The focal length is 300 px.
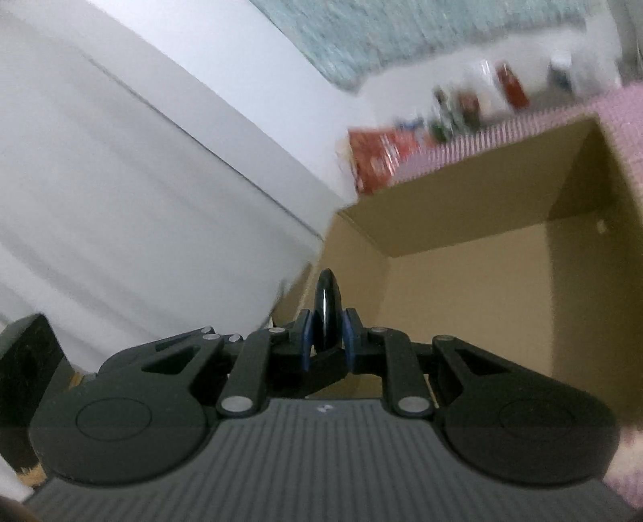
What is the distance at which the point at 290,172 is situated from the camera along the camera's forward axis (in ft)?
3.721

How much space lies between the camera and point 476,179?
25.6 cm

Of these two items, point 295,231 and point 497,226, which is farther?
point 295,231

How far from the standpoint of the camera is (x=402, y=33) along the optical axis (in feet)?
3.298

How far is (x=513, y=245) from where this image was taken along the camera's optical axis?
0.940ft

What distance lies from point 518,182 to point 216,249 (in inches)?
44.97

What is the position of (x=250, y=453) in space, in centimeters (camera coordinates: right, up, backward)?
(-1.2, -3.4, -3.9)

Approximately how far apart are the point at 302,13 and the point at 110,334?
1515 mm

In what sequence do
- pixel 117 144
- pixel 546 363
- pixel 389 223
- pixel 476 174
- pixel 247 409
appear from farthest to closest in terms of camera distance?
pixel 117 144 > pixel 389 223 > pixel 476 174 > pixel 546 363 > pixel 247 409

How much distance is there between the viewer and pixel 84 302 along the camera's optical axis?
0.772 metres

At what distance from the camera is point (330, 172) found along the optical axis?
1166 millimetres

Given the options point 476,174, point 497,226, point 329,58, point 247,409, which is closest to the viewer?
point 247,409

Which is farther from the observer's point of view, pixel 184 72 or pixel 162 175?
pixel 162 175

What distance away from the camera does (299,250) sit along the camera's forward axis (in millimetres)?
1464

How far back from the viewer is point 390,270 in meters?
0.420

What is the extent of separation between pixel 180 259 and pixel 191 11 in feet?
3.301

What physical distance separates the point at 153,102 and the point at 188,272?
71.6 centimetres

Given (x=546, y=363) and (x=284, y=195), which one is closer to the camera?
(x=546, y=363)

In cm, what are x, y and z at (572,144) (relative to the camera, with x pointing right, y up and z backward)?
(20.4, 8.4, -17.4)

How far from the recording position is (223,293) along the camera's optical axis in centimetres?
118.9

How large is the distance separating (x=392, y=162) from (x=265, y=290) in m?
0.779

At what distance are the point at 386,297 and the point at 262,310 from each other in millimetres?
1009

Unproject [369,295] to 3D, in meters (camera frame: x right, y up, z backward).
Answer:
(0.058, -0.065, -0.392)
